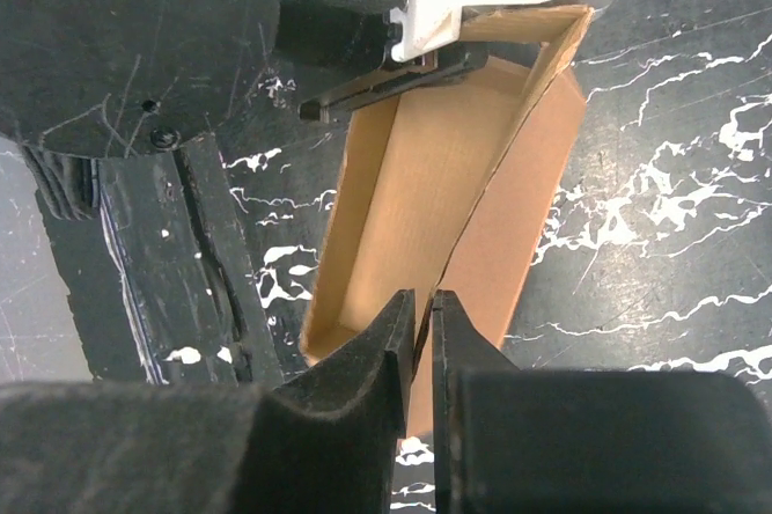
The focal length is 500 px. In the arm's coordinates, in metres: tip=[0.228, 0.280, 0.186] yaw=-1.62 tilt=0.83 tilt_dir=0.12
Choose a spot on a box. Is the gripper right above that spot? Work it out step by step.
Box: at (421, 190)
Going straight down, the gripper lands at: (481, 252)
Offset right in the picture ≈ -0.025 m
Offset up in the picture ≈ 0.037 m
Picture right, in the arm's axes = (cos(yaw), sin(yaw)) = (cos(-1.62), sin(-1.62)) = (-0.049, -0.999)
Picture up, in the arm's axes = (-sin(yaw), cos(yaw)) = (0.999, -0.049)
Move = offset right × picture right + offset up × picture up = -0.025 × (-0.049, -0.999) + 0.037 × (0.999, -0.049) = (0.038, 0.023) m
New position = tip + move = (0.228, 0.280) + (0.038, 0.023) = (0.266, 0.303) m
Distance to move = √(0.038² + 0.023²) = 0.044 m
Lined up (within 0.02 m)? 0.044 ≥ 0.02, so no
